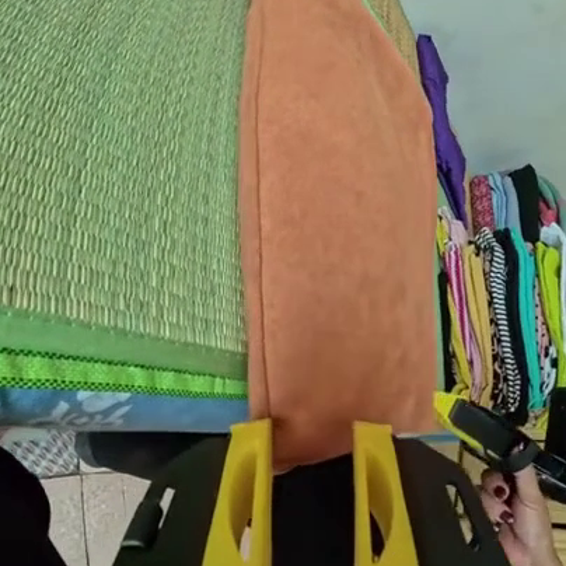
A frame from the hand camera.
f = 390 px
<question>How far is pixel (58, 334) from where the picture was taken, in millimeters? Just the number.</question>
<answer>222</answer>
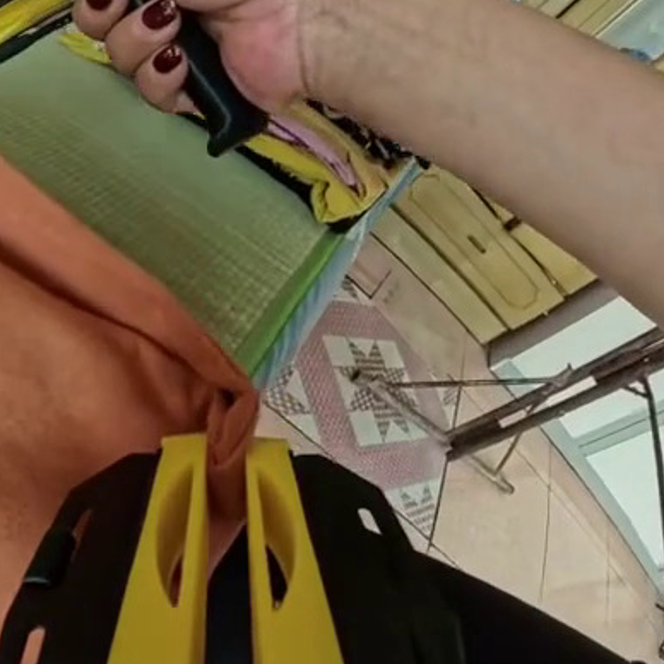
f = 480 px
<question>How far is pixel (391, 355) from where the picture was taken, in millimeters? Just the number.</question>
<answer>2297</answer>
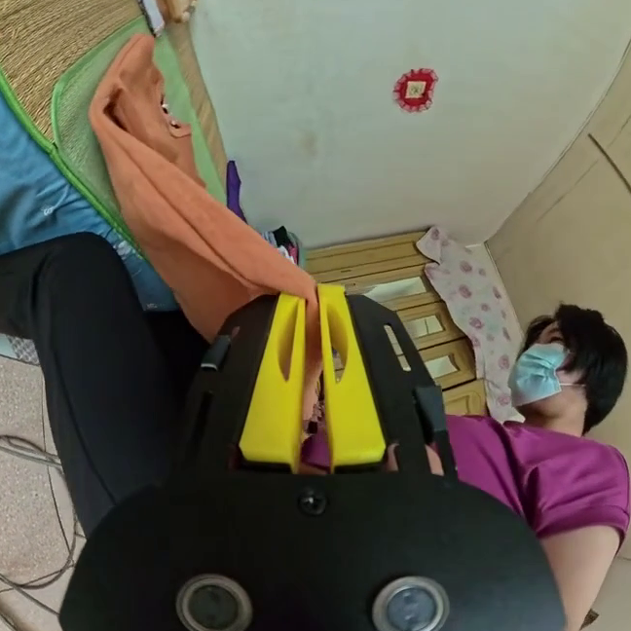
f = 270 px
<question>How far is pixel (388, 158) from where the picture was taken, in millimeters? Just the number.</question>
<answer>2271</answer>
